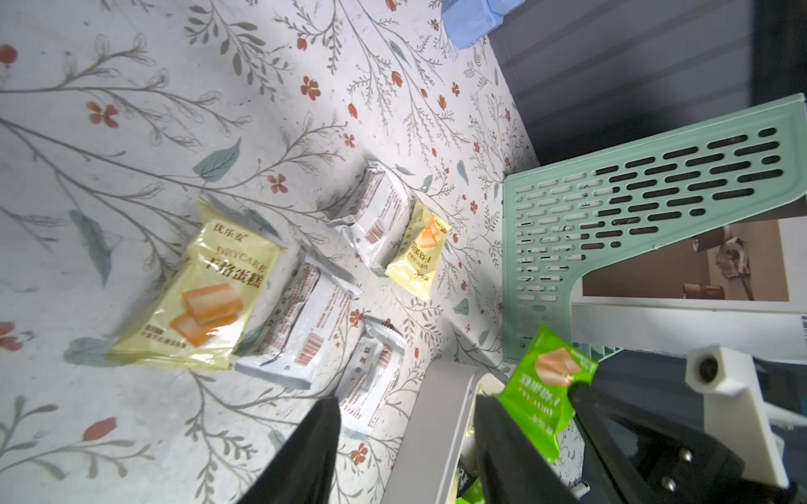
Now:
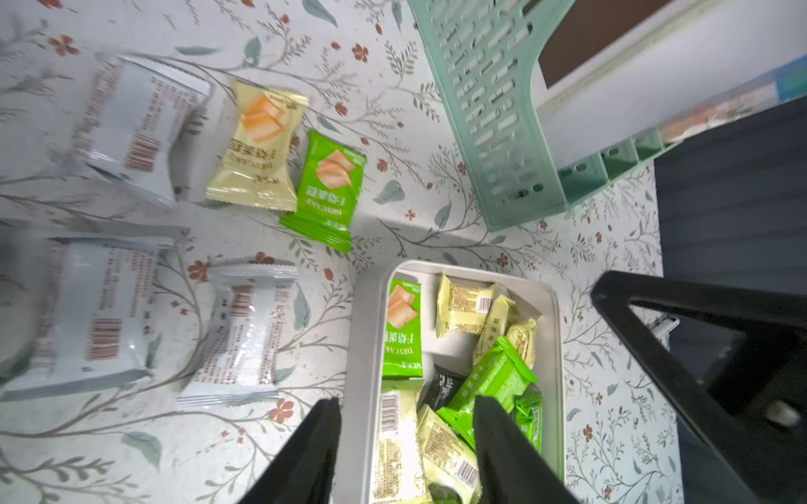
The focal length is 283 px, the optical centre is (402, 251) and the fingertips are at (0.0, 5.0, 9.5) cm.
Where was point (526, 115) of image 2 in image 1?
[563, 302]
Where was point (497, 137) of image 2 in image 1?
[536, 302]
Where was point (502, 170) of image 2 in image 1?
[531, 324]
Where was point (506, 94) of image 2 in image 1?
[553, 282]
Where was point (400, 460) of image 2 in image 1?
out of view
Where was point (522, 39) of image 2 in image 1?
[576, 259]
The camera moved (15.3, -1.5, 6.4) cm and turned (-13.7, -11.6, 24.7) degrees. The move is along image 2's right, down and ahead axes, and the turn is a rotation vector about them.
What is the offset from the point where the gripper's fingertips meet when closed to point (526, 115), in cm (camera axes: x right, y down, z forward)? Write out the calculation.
In image 1: (563, 302)
Lens distortion: small
With the camera's turn undone = (563, 302) rotated by (13.7, 11.6, -24.7) degrees = (645, 140)
Parallax in x = 645 - 526 = 119 px
Pixels from centre = 645 - 402 = 243 px
Depth = (focal length × move right - pixels from centre × move ahead) / parallax = (283 × 15.3 - 243 × 6.4) / 119 = (4329.9 - 1555.2) / 119 = 2774.7 / 119 = 23.3 cm
Right of the camera ≈ 10.2 cm
Down from the camera ≈ -10.5 cm
From the fingertips = (right, down, depth) - fingertips = (10.2, -10.5, 23.3) - (0.0, 5.0, 9.5) = (10.2, -15.5, 13.8) cm
Between the fingers? no
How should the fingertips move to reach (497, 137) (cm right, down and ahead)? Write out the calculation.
In image 1: (536, 302)
Lens distortion: small
With the camera's turn undone = (536, 302) rotated by (13.7, 11.6, -24.7) degrees = (611, 155)
Parallax in x = 611 - 497 = 114 px
Pixels from centre = 611 - 402 = 209 px
Depth = (focal length × move right - pixels from centre × move ahead) / parallax = (283 × 15.3 - 209 × 6.4) / 114 = (4329.9 - 1337.6) / 114 = 2992.3 / 114 = 26.2 cm
Right of the camera ≈ 8.8 cm
Down from the camera ≈ -9.9 cm
From the fingertips = (right, down, depth) - fingertips = (8.8, -9.9, 26.2) - (0.0, 5.0, 9.5) = (8.8, -14.9, 16.7) cm
Between the fingers? no
